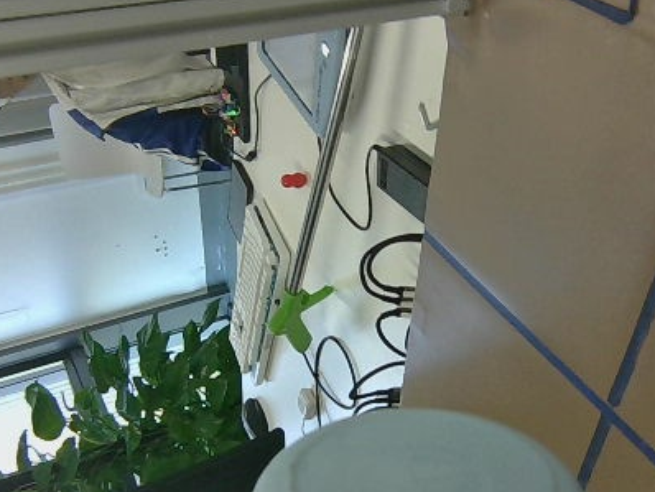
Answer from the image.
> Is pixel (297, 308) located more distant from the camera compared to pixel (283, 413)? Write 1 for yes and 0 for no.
0
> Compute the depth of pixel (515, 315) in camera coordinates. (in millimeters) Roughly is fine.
595
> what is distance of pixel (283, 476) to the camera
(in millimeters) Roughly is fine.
127
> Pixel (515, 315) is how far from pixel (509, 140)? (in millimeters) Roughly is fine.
137
